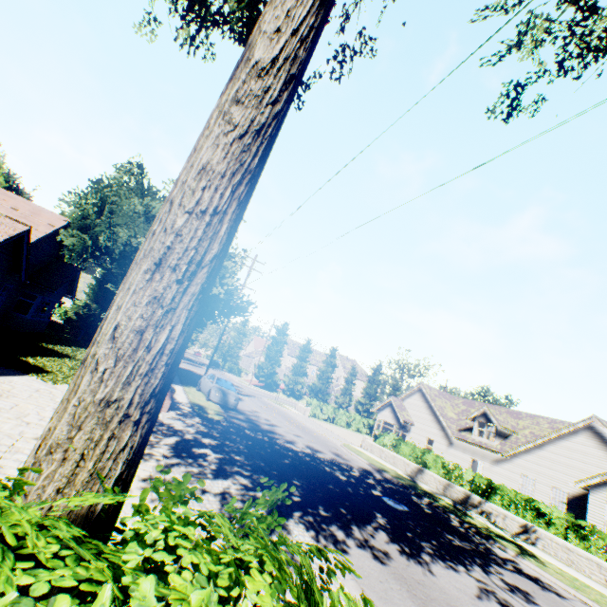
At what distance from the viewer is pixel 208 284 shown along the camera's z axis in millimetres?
2113

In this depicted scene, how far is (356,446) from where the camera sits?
2367 centimetres

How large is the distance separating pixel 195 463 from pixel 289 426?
14.2 meters

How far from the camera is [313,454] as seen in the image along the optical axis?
15.3 m

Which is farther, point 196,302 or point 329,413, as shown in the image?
point 329,413

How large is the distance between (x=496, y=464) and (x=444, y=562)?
843 inches

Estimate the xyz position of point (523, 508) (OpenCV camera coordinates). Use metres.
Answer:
(10.52, 9.84, 14.54)

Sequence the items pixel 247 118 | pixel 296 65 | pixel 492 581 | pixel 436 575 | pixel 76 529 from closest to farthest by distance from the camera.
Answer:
1. pixel 76 529
2. pixel 247 118
3. pixel 296 65
4. pixel 436 575
5. pixel 492 581

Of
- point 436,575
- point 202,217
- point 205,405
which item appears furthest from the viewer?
point 205,405

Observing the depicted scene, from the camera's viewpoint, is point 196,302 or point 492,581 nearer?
point 196,302

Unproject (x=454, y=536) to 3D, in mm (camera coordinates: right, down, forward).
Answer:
(5323, 8193, 10680)

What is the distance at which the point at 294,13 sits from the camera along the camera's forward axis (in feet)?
7.48

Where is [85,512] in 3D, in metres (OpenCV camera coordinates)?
(-1.18, 1.13, 1.65)

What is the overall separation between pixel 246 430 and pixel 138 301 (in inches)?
588

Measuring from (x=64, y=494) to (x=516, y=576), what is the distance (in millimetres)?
12833

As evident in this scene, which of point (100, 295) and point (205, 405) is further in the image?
point (100, 295)

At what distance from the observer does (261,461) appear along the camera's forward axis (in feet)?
35.9

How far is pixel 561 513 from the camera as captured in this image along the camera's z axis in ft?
43.9

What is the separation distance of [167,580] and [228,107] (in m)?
2.82

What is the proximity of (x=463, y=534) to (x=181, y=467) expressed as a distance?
10658 millimetres

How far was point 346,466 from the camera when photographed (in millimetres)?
15594

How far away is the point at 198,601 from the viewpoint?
1.11 metres

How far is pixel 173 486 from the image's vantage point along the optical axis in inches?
74.1
